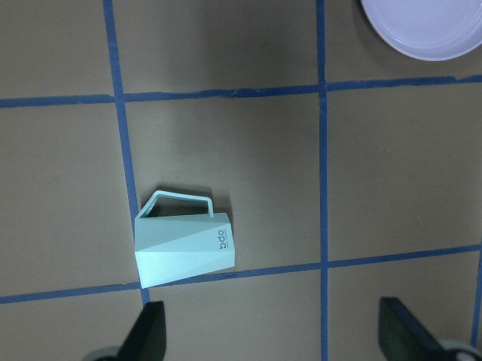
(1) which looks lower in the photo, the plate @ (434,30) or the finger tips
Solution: the finger tips
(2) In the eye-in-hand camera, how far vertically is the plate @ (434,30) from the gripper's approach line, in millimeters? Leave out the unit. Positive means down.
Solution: -211
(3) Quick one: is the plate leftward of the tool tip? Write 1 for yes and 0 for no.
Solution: 0
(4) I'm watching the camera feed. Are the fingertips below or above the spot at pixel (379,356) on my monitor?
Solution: above
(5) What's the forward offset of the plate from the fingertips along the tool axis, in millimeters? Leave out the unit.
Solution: 292
